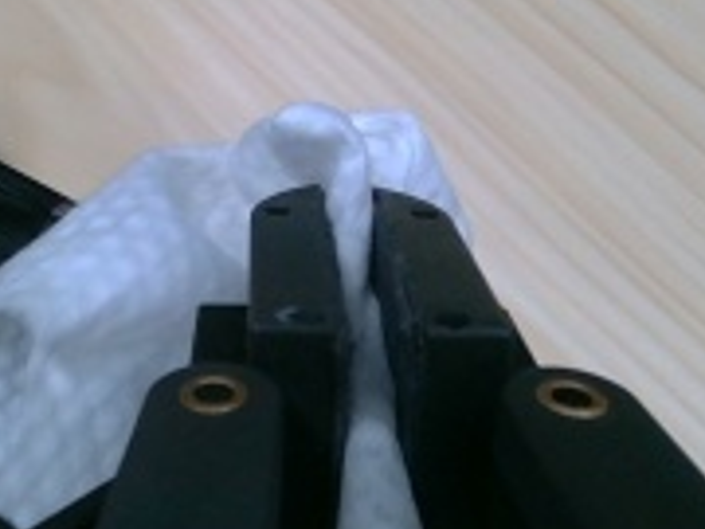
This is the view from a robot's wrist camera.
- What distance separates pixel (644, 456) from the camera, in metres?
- About 0.065 metres.
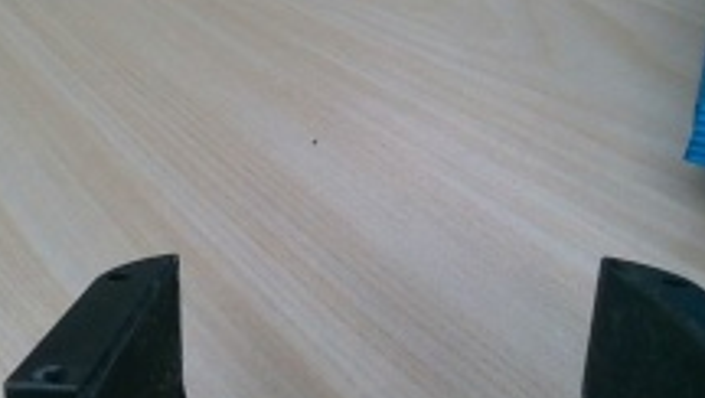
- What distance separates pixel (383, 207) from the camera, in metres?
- About 0.163 metres.
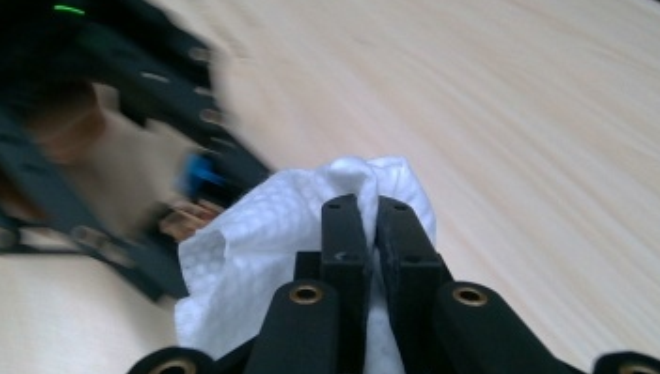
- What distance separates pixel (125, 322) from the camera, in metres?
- About 0.165 metres.
